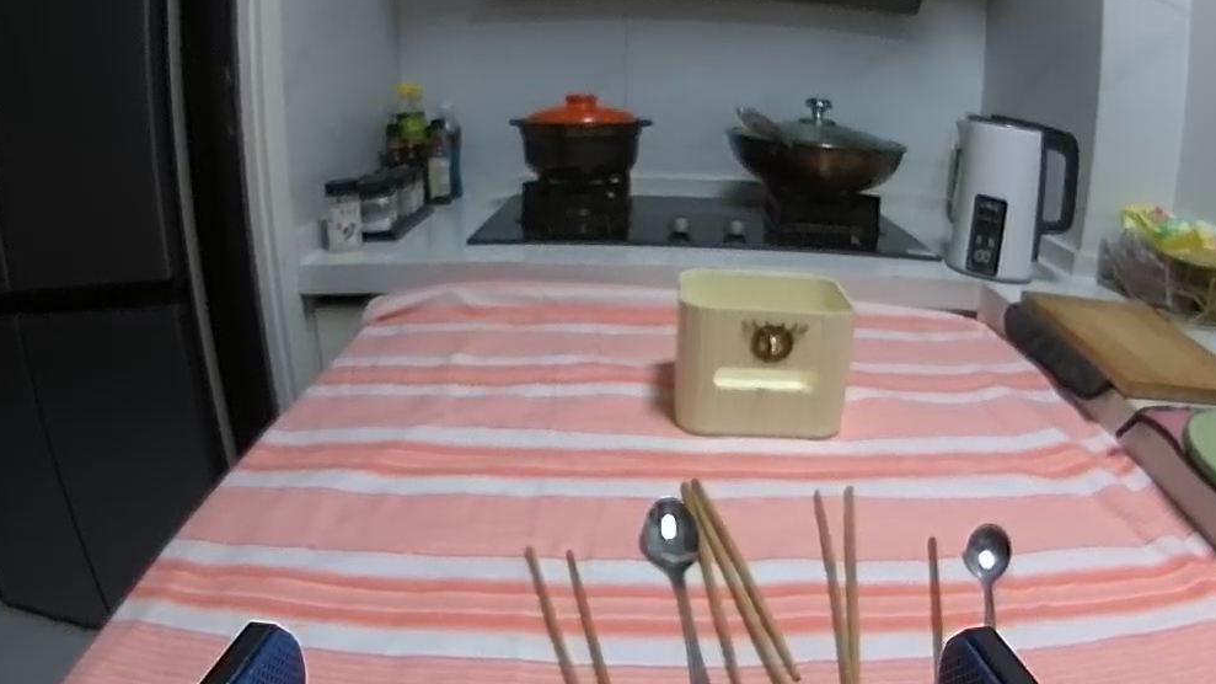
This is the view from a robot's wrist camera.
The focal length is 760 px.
1. From the camera's viewpoint, should the smaller spoon at column 987, row 562 be moved left or right to close the sideways gap to the larger spoon at column 683, row 605?
left
2. Which way, leftward or rightward in the camera's view, must the smaller spoon at column 987, row 562 be slid to knock into the larger spoon at column 683, row 605?
leftward
